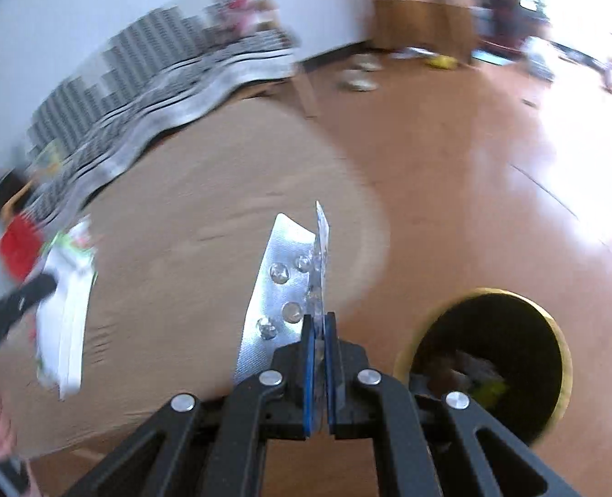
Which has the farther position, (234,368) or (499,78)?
(499,78)

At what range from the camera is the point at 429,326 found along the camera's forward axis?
0.340m

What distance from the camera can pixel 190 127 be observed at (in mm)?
507

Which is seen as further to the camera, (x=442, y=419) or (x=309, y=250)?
(x=309, y=250)

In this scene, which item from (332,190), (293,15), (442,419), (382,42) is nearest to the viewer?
(442,419)

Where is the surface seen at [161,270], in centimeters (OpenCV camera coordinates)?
(-15.2, 2.3, 26.7)

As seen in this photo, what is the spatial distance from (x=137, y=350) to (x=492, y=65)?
210.0 centimetres

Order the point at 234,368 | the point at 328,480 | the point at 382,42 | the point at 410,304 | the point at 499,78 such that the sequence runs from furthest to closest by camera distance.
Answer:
the point at 382,42 > the point at 499,78 > the point at 410,304 > the point at 328,480 > the point at 234,368

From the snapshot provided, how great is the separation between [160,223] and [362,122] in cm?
102.6

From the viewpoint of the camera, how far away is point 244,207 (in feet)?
0.912

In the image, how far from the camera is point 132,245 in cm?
32.1

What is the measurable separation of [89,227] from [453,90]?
60.33 inches

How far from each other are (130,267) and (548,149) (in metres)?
1.271

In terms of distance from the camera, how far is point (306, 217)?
0.241 metres

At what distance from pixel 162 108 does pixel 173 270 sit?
37.87 inches

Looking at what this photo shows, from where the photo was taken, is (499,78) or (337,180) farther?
(499,78)

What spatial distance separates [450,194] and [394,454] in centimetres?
83.0

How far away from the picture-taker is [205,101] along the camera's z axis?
37.64 inches

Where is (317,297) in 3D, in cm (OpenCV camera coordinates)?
(0.5, 2.1, 12.1)

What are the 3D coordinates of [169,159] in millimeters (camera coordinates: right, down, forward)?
(-244, -158, 439)

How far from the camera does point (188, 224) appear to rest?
29.7 cm

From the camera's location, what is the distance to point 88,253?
0.358 m

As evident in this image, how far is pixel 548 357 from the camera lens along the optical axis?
0.252 meters
